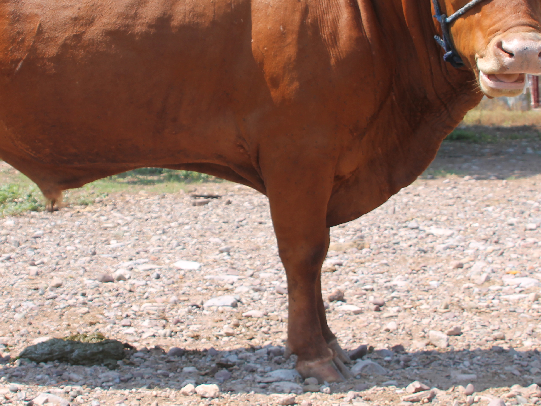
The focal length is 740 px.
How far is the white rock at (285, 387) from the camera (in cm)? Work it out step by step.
Opposite edges: (268, 386), (302, 388)
Real size ~ 15.9 cm
Apparent size = sqrt((302 - 268)**2 + (388 - 386)**2) = 34 px
Depth = focal length * real size / apparent size = 740 * 15.9 / 34 = 346.1 cm
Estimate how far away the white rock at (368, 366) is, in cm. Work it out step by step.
Opposite edges: (349, 370), (387, 370)
Real size ~ 18.9 cm
Apparent size = 387 - 349 = 38 px
Depth = focal length * real size / apparent size = 740 * 18.9 / 38 = 368.1 cm
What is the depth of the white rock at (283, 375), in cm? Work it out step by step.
Opposite edges: (265, 375), (300, 375)
Real size ~ 16.9 cm
Apparent size = 300 - 265 = 35 px
Depth = focal length * real size / apparent size = 740 * 16.9 / 35 = 357.3 cm
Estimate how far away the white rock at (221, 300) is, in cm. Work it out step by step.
Opposite edges: (205, 301), (238, 300)
Real size ~ 21.3 cm
Apparent size = sqrt((238 - 205)**2 + (301 - 300)**2) = 33 px
Depth = focal length * real size / apparent size = 740 * 21.3 / 33 = 477.6 cm
